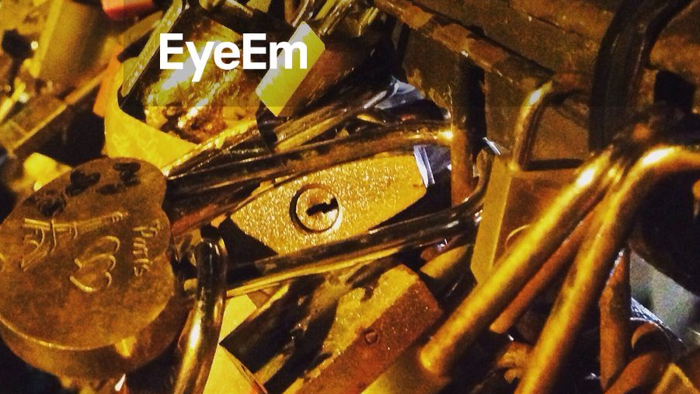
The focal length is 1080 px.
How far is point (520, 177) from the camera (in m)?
0.203
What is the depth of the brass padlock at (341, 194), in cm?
25.9
